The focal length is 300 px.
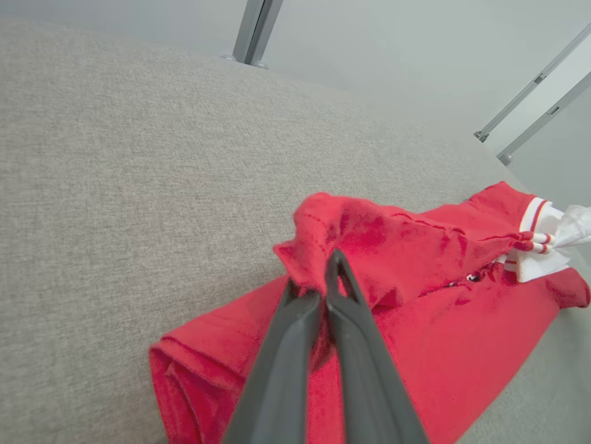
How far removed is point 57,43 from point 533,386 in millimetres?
418

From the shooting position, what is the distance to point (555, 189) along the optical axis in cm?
79.4

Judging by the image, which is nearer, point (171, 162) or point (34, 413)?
point (34, 413)

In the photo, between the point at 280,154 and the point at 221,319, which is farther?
the point at 280,154

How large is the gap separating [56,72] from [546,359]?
41.5 centimetres

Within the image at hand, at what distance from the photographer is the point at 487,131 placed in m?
0.980

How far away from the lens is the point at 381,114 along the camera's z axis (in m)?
0.362

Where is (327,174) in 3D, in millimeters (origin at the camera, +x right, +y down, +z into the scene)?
(25, -37, 235)

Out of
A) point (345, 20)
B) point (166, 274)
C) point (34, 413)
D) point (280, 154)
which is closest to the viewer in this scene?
point (34, 413)

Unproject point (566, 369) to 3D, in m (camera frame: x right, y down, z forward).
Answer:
(0.236, 0.130, 0.236)

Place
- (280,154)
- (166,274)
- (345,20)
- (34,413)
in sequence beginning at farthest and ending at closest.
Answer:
1. (345,20)
2. (280,154)
3. (166,274)
4. (34,413)

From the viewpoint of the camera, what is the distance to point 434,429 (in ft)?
0.495

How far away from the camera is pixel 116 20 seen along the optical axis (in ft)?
1.286

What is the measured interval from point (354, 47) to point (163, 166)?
516 mm

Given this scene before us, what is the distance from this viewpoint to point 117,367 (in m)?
0.119

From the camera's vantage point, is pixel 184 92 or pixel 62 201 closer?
pixel 62 201

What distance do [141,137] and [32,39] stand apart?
0.359 feet

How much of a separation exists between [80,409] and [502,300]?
10.61 inches

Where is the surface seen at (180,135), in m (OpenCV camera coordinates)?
(-0.073, -0.055, 0.199)

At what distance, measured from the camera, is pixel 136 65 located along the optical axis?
22.9cm

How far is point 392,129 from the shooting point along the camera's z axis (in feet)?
1.147

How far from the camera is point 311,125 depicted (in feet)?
0.896

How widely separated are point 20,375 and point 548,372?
12.85 inches
